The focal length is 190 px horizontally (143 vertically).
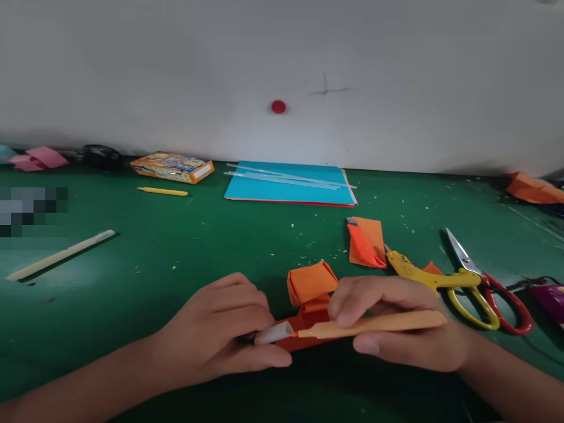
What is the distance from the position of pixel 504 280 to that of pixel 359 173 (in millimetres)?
441

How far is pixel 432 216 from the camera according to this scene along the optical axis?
41.6 centimetres

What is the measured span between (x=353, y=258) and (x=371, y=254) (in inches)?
1.27

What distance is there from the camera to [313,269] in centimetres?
24.2

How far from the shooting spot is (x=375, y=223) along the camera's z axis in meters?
0.389

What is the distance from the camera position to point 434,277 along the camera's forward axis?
264mm

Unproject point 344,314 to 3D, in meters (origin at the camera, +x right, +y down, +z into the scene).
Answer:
(0.046, 0.099, 0.131)

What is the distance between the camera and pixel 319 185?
0.484 metres

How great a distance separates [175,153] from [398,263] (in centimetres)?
61.4

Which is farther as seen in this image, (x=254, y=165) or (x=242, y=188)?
(x=254, y=165)

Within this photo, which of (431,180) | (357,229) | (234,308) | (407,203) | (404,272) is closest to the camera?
(234,308)

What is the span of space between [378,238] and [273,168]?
370mm

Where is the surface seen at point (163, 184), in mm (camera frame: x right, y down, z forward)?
(-275, -85, 475)

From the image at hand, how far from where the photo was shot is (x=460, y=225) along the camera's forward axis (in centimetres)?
39.4

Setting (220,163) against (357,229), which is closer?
(357,229)

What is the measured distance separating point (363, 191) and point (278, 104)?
12.81 inches

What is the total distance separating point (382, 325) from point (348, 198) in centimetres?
36.7

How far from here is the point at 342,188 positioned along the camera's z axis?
0.482 m

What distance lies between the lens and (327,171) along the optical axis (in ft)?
1.793

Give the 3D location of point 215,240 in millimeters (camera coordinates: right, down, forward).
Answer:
(-116, 69, 346)

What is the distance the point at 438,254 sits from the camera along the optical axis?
1.077ft

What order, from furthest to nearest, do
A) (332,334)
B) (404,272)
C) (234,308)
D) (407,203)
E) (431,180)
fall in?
(431,180) → (407,203) → (404,272) → (234,308) → (332,334)
